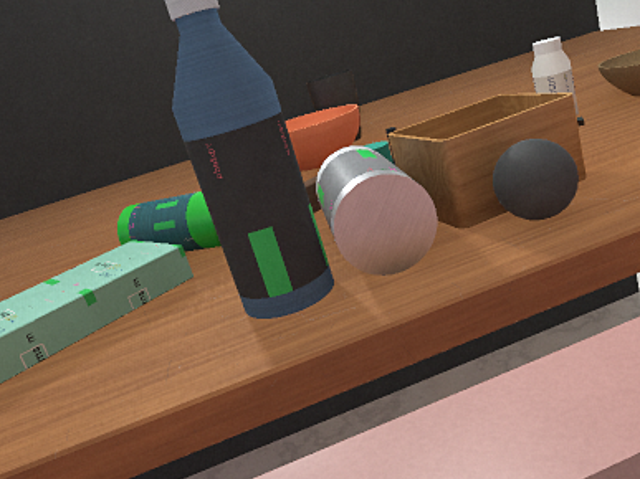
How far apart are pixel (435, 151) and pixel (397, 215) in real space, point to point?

7.3 cm

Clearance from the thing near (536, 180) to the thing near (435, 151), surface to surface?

0.4 cm

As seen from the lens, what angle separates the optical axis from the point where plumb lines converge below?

72 degrees

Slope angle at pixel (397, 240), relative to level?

90 degrees

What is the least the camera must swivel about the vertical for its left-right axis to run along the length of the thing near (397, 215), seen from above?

84 degrees

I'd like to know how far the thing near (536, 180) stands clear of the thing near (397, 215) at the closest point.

4.8 cm

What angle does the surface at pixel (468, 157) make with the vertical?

0 degrees

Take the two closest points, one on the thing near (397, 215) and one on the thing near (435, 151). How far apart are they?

0.4 cm

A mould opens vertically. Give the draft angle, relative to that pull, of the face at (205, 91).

25 degrees

